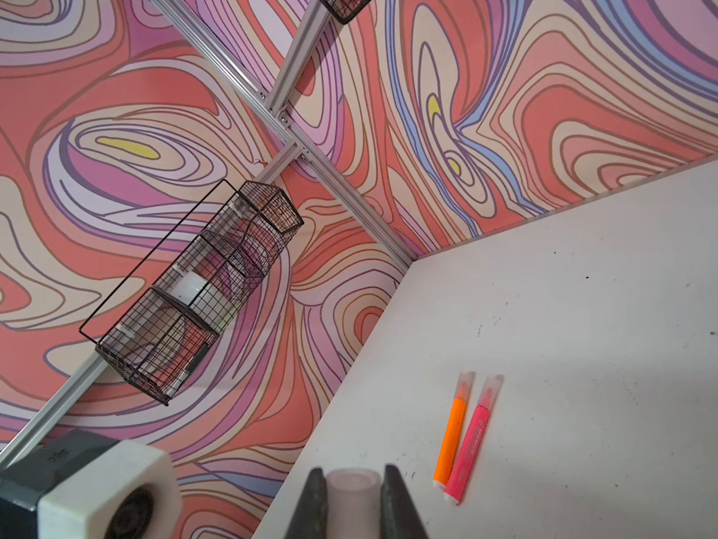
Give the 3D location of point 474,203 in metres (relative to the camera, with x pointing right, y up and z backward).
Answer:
(0.220, 0.117, -0.691)

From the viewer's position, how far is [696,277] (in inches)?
13.06

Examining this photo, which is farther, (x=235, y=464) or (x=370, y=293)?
(x=370, y=293)

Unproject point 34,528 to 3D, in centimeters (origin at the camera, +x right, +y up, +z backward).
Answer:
(-9.9, -7.3, -10.3)

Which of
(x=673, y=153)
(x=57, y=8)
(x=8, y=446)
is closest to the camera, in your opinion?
(x=673, y=153)

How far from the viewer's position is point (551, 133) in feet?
1.72

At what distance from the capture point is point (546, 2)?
0.43 m

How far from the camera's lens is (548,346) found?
1.317 feet

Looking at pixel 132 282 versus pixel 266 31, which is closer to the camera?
pixel 132 282

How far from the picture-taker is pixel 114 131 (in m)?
0.65

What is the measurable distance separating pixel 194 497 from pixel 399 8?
32.23 inches

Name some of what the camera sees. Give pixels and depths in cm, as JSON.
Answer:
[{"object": "orange pen", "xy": [450, 440], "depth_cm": 40.1}, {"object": "translucent pen cap", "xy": [353, 496], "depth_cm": 7.9}]

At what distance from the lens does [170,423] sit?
620mm

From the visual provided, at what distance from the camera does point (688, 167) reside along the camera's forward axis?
17.38 inches

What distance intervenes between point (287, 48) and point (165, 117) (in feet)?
0.88

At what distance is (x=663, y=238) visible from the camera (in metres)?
0.39

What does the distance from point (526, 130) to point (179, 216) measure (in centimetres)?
61.6

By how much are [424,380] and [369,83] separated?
0.48m
